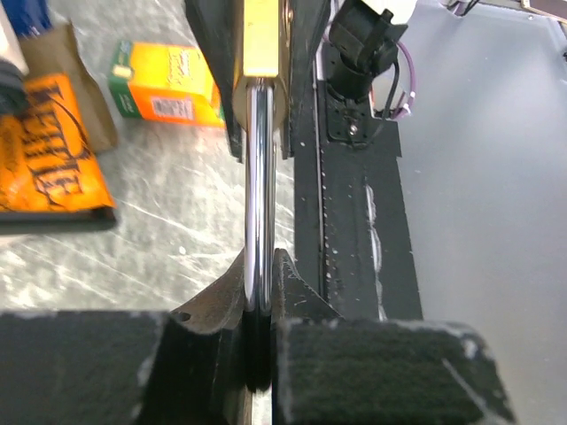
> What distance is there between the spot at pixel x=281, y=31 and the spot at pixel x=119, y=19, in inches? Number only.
22.5
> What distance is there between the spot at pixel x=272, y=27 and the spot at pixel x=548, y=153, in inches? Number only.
25.5
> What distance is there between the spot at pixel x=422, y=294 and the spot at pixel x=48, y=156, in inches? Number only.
17.7
